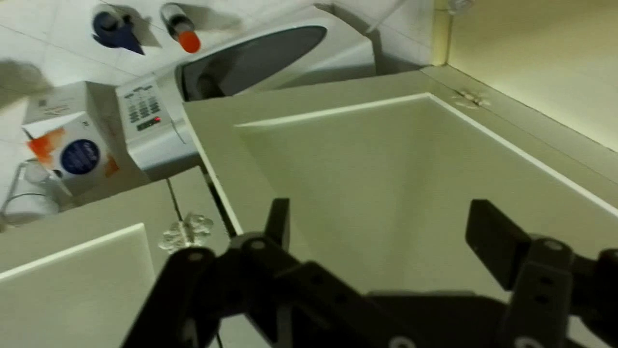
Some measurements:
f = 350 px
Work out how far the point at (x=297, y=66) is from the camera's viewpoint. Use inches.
24.5 inches.
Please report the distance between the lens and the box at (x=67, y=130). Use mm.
586 millimetres.
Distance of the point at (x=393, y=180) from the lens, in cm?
35.8 centimetres.
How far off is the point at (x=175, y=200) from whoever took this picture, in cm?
47.2 centimetres.
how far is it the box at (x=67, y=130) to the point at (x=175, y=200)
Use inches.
10.7 inches.
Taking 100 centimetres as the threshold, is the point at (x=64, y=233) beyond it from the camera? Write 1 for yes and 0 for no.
0
